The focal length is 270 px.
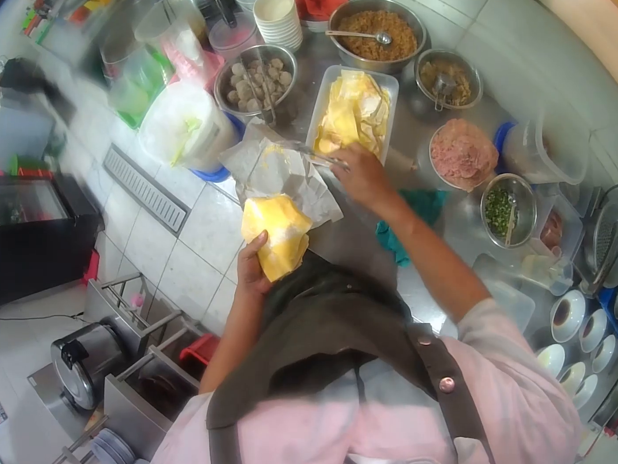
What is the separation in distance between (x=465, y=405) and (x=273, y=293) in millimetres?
483

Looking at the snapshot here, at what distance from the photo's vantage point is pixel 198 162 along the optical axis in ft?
1.691

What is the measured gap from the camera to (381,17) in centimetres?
48.9

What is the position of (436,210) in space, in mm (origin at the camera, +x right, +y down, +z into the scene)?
(289, -52, 571)

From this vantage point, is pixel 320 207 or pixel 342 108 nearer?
pixel 342 108

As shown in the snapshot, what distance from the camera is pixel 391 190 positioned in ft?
1.414

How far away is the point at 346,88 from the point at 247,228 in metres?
0.385

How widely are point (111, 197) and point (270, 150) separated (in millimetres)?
1937

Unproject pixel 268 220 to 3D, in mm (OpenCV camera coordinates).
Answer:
(-70, -20, 459)

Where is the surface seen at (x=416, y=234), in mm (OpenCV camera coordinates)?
(167, 3, 399)

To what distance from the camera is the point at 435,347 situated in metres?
0.216

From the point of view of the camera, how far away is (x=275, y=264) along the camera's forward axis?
48.0 cm

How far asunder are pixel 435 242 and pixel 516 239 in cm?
36.2

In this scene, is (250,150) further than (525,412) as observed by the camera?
Yes

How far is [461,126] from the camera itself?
0.476 m

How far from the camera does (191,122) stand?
0.533 metres

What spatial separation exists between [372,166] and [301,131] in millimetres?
243

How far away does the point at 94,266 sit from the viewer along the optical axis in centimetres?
180.6

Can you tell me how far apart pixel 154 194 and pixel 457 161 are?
1.889m

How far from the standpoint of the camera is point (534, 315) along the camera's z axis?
0.539m
